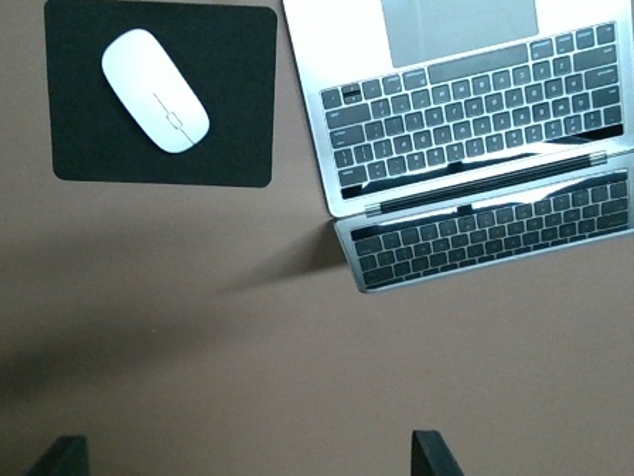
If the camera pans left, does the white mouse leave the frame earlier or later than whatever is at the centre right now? later
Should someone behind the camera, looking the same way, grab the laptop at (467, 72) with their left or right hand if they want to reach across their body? left
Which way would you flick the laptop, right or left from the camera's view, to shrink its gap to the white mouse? left
